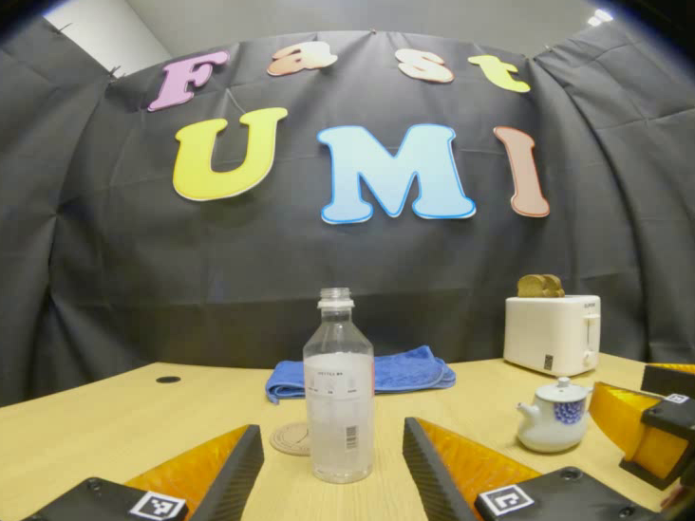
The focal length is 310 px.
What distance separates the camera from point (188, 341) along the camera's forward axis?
0.685m

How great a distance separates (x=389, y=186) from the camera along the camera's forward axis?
719 millimetres

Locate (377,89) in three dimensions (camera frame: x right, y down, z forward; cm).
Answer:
(10.3, -60.2, 79.6)

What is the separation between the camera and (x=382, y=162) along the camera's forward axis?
2.398 ft

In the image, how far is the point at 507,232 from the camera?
0.716m

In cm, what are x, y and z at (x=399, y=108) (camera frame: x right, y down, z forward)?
(15.9, -50.8, 77.9)

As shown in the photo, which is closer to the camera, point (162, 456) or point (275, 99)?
point (162, 456)

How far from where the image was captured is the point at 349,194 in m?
0.713

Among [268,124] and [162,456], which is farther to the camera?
[268,124]

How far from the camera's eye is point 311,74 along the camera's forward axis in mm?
823

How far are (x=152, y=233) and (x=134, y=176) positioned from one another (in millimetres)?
243

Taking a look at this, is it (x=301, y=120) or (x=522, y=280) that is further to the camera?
(x=301, y=120)

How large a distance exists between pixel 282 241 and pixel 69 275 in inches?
26.60

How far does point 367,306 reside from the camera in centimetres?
68.1

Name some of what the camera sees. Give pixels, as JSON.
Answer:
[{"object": "wooden table", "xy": [28, 440]}, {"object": "water bottle", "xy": [338, 393]}]

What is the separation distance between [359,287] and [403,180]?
318 millimetres

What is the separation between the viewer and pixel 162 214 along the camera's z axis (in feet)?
2.303

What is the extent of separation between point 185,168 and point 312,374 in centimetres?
77.1
